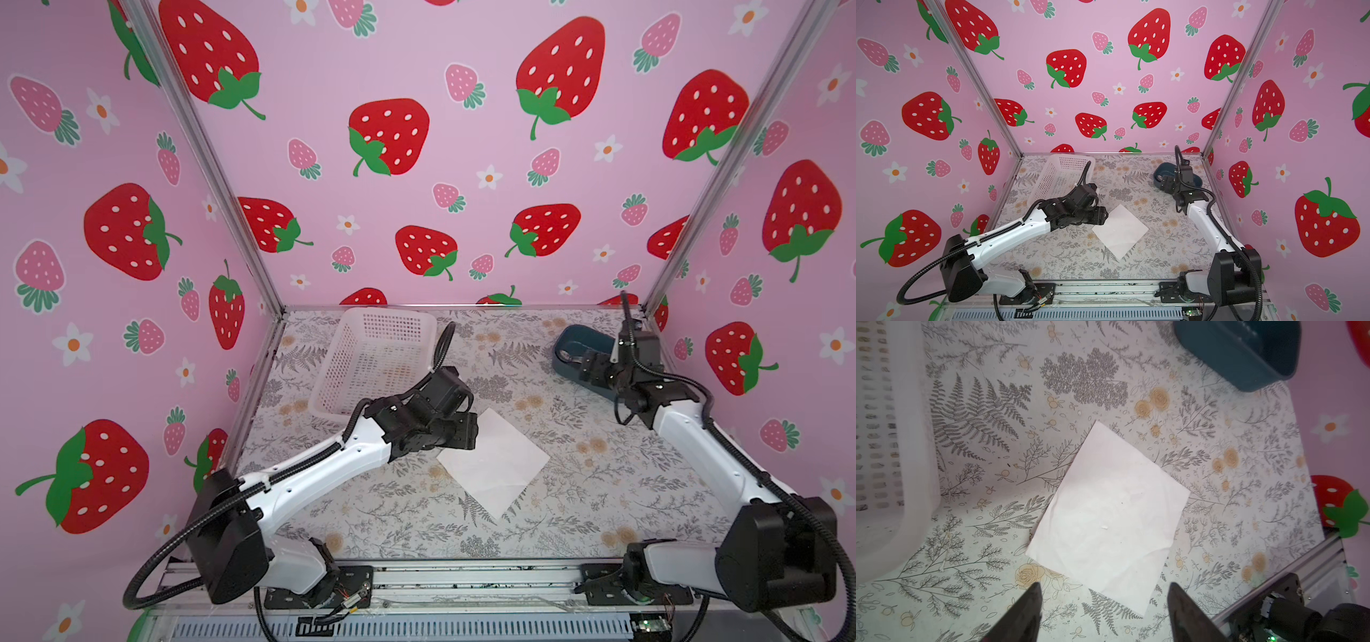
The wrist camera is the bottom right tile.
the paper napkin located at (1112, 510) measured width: 19.7 cm.
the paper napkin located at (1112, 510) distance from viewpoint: 26.4 cm.
